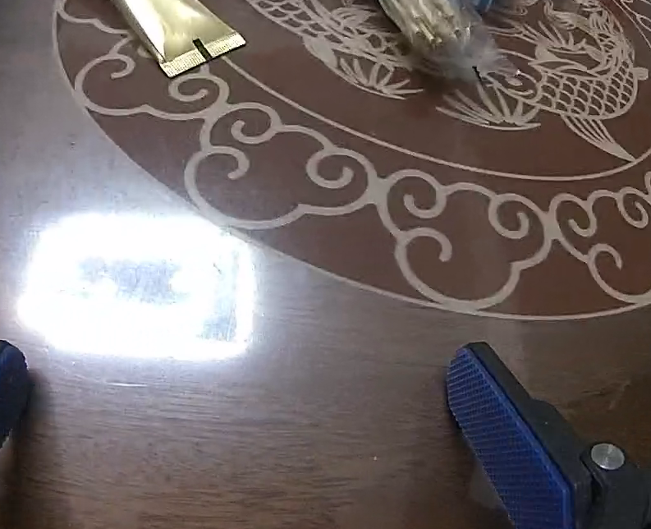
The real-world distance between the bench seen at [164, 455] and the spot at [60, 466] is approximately 2.4 centimetres.
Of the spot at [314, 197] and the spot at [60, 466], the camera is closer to the spot at [60, 466].
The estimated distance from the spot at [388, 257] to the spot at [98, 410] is 8.3 centimetres.
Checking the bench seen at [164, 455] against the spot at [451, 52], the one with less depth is the bench seen at [164, 455].
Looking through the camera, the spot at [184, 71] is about 15.9 centimetres away.
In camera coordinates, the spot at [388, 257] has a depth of 13.5 centimetres.
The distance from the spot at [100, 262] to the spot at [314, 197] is 6.1 centimetres.
